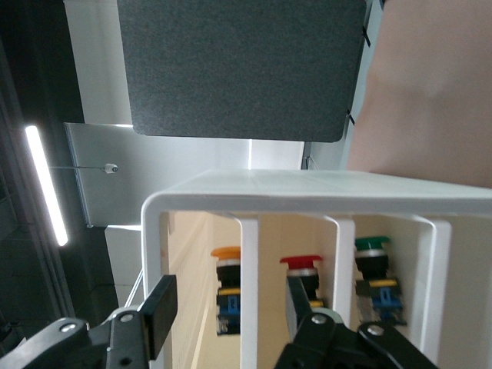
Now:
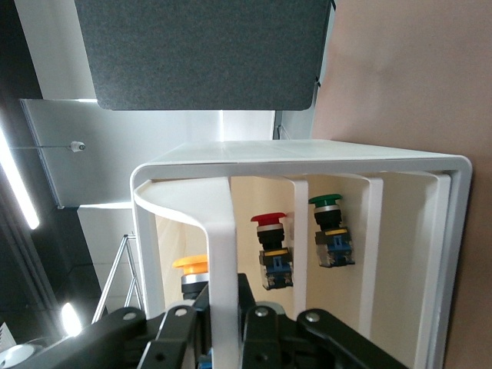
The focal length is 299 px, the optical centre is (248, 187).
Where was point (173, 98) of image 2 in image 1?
[204, 126]
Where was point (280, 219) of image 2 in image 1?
[315, 263]
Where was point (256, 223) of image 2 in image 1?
[286, 265]
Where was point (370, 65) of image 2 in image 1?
[420, 92]
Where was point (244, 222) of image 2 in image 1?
[272, 263]
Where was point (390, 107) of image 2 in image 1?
[445, 137]
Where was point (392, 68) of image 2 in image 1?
[448, 94]
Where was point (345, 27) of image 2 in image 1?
[388, 53]
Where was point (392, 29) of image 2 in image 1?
[448, 52]
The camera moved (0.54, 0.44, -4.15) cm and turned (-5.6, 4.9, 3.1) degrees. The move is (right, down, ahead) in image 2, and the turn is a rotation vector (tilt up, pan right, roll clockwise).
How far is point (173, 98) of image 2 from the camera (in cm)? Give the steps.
In image 1: (204, 126)
Lens distortion: small
Corrected for the turn = (204, 126) rotated by (5.6, -4.9, -3.1) degrees = (172, 97)
Disparity in x = 172 − 173 = -1 px, too small to triangulate
Depth ≈ 269.7 cm
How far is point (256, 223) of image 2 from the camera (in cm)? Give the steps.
In image 1: (286, 265)
Lens distortion: small
Corrected for the turn = (286, 265) rotated by (5.6, -4.9, -3.1) degrees = (263, 233)
Disparity in y = 233 − 223 = 10 px
Pixels from centre = 233 − 187 = 46 px
Depth = (focal length × move down − pixels from centre × move ahead) ÷ disparity = (299 × 0.44 − 46 × (-4.15)) ÷ 10 = (131.56 − (-190.9)) ÷ 10 = 322.46 ÷ 10 = 32.2 cm
